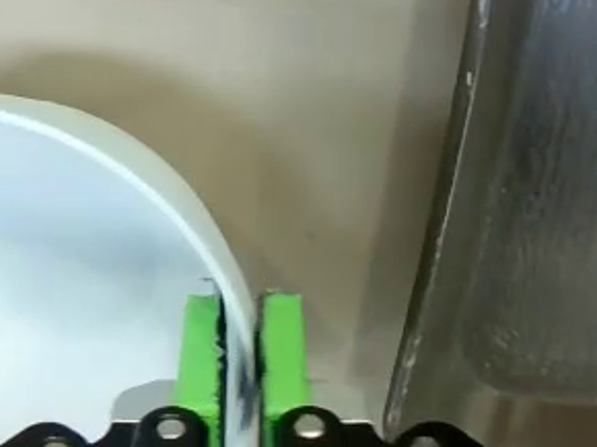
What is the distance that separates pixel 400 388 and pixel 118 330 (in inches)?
2.71

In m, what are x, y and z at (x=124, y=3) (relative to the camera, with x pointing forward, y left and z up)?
(0.158, 0.038, 0.049)

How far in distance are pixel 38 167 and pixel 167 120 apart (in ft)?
0.104

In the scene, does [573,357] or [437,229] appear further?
[573,357]

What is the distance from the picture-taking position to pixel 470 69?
135 mm

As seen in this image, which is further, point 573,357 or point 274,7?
point 573,357

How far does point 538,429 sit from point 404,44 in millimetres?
112

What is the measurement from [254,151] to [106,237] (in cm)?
4.0

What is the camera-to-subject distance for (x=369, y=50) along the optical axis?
0.160m

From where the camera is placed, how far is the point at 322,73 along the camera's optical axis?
0.163m

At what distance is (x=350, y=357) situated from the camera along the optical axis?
197 mm

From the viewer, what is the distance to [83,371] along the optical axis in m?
0.180

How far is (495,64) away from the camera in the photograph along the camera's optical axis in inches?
6.10

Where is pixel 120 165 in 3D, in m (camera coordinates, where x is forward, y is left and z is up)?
(0.132, 0.032, 0.010)

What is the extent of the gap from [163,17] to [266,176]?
0.044 metres

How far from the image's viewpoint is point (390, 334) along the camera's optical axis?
0.630 feet

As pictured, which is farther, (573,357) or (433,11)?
(573,357)

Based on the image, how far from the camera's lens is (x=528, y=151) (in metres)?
0.167

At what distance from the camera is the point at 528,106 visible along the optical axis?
6.40 inches

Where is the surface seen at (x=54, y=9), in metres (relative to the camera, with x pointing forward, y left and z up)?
(0.159, 0.055, 0.048)

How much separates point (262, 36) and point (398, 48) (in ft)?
0.098
